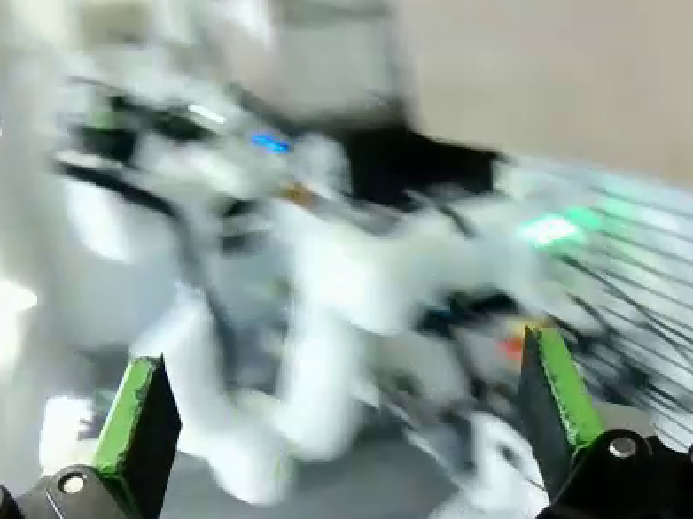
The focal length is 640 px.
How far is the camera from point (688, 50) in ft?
1.595

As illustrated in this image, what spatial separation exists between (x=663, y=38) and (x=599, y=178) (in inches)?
14.72

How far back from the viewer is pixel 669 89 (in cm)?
52.2

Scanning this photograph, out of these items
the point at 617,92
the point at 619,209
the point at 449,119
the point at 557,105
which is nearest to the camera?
the point at 617,92

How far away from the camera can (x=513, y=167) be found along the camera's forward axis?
1067mm

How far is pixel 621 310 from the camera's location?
88.0 cm

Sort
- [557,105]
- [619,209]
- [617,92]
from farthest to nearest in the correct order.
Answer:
[619,209]
[557,105]
[617,92]

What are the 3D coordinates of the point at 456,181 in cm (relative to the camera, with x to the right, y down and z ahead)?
(39.4, -27.6, 226.7)

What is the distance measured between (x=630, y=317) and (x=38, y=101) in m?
5.143

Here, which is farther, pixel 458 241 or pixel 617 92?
pixel 458 241

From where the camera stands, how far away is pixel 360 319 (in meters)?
0.876

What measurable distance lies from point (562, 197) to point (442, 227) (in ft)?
0.676

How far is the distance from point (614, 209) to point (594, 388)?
301 mm

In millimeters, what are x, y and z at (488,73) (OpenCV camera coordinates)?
(190, -245, 816)

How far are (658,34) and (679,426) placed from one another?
1.837ft

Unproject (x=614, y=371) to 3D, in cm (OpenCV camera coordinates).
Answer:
(41.0, 17.6, 92.1)

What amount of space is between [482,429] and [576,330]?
0.288 metres

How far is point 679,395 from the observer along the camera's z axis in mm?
798

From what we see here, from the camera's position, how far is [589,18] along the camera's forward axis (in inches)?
23.44

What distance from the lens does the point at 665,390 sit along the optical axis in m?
0.826

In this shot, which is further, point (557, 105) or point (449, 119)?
point (449, 119)

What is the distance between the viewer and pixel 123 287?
5386mm
